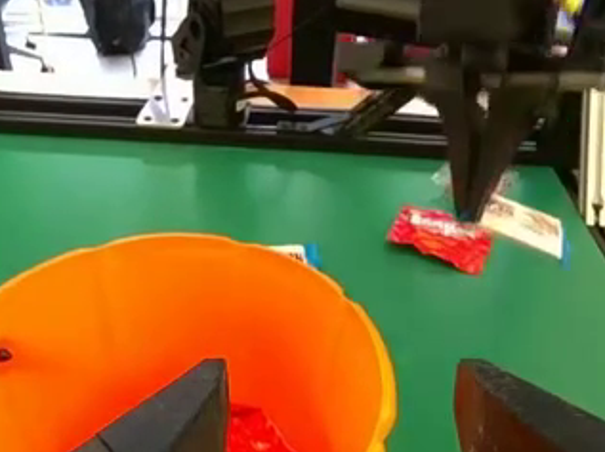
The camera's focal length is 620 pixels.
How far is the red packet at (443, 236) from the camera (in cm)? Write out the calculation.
Actual size ≈ 8.2 cm
Edge pixels: (396, 217), (486, 255)
Size in the image = √((486 - 396)² + (255 - 217)²) = 98 px
Distance from the camera = focal length × actual size / size in the image = 620 × 8.2 / 98 = 51.9 cm
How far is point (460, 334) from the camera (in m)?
0.452
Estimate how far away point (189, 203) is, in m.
0.571
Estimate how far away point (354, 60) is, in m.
0.378
